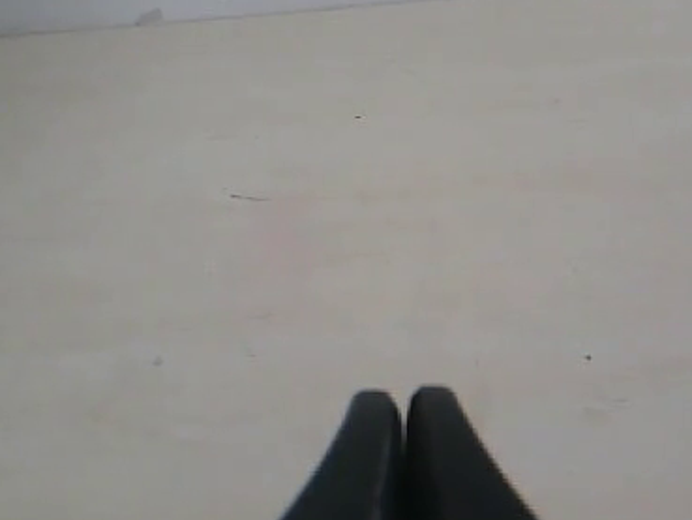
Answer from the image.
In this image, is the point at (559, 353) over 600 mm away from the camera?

No

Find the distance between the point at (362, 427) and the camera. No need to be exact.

104 mm

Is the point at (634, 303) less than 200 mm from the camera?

No

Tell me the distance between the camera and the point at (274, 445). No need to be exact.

350 mm

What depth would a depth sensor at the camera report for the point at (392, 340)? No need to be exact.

384 mm

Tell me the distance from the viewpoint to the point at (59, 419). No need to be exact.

378 mm

